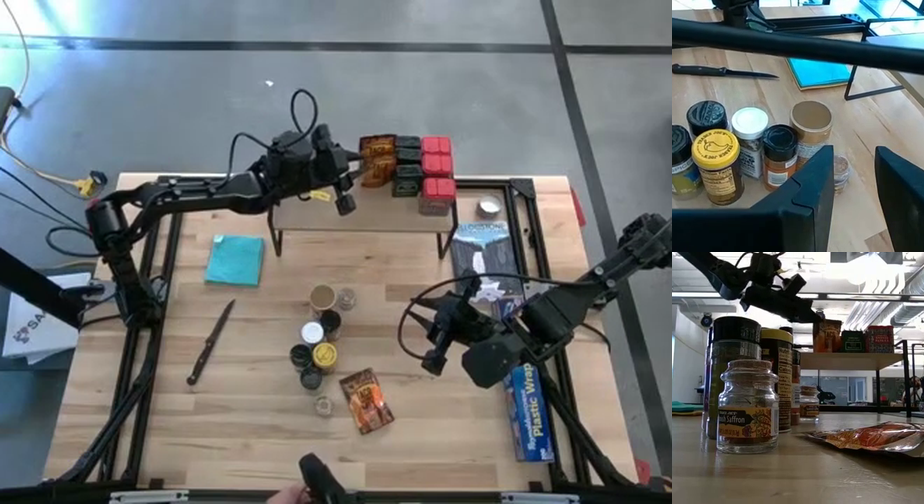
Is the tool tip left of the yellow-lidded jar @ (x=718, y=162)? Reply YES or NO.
NO
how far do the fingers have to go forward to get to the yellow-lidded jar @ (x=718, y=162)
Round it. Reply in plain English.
Around 14 cm to go.
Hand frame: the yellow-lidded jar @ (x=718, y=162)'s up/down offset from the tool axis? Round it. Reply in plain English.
Around 9 cm down, I think.
